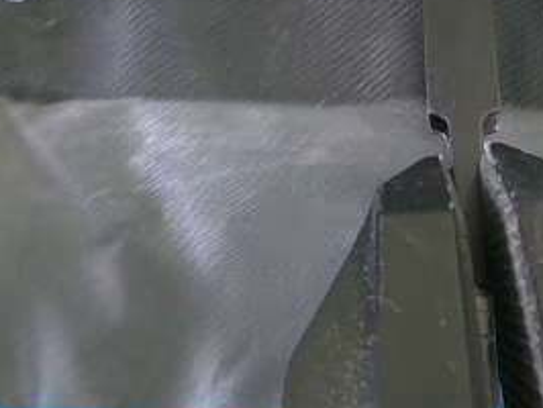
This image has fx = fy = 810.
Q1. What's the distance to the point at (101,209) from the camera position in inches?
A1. 5.0 in

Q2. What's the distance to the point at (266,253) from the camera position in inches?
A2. 4.8 in

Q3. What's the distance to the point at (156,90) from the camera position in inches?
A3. 5.1 in

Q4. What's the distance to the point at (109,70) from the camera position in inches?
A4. 5.1 in

